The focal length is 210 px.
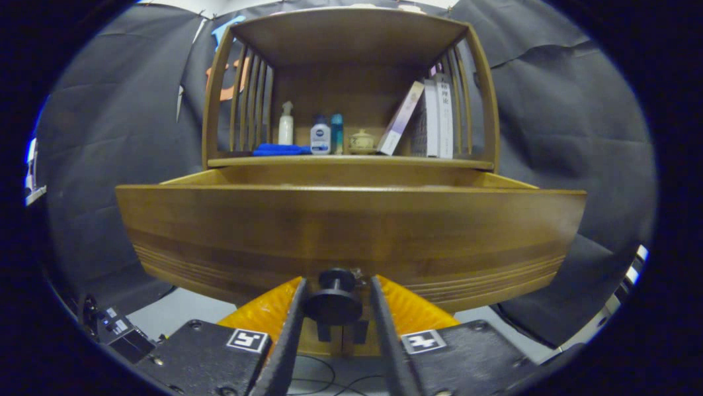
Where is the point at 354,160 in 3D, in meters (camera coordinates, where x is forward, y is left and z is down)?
(0.344, -0.006, -0.070)

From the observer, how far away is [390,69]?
590 millimetres

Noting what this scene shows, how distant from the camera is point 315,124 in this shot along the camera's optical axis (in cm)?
62.0

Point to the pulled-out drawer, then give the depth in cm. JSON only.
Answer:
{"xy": [348, 236], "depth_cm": 15.9}

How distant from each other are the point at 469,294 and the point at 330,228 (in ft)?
0.561

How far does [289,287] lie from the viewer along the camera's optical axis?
0.427ft

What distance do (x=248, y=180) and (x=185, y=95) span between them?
1123 mm

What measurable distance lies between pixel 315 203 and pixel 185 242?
0.149 metres

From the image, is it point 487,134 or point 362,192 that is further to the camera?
point 487,134

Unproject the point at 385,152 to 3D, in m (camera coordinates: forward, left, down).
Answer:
(0.510, -0.084, -0.127)

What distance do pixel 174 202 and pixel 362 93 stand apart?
0.653 meters

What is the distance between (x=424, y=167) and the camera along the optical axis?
35.0 centimetres

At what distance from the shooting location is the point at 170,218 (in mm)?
153

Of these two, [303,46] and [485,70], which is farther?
[303,46]

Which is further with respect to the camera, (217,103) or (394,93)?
(394,93)

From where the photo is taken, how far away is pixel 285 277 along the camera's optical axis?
16.7cm

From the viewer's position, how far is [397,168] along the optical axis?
0.354 metres

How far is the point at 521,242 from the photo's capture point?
6.48 inches

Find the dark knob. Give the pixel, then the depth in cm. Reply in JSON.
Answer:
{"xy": [333, 298], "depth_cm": 11.1}
